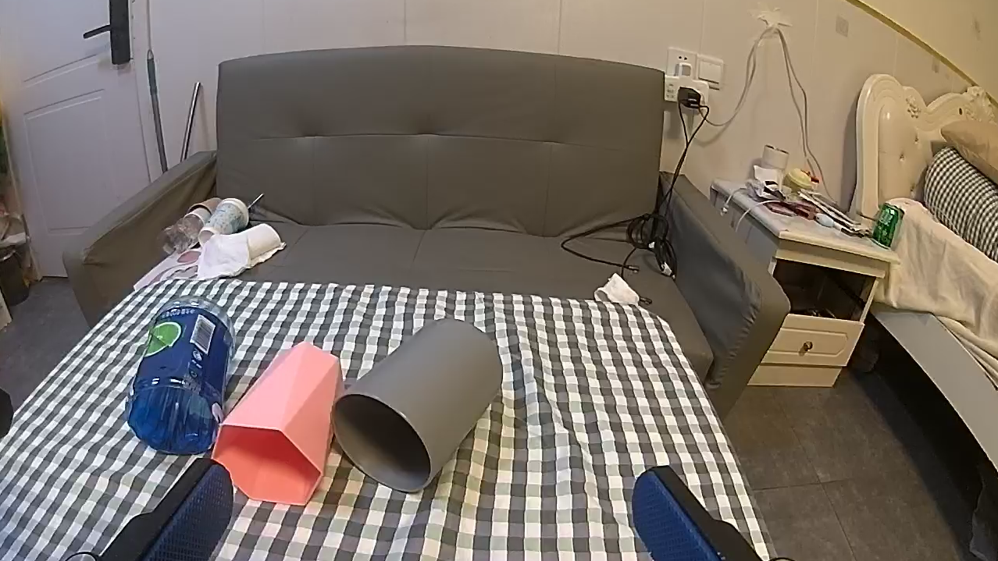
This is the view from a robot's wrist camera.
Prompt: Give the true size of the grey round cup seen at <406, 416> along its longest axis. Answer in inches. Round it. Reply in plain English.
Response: About 4 in.

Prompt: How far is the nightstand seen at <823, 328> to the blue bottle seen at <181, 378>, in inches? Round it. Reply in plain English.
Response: I'd say 55 in.

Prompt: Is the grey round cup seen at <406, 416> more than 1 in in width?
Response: Yes.

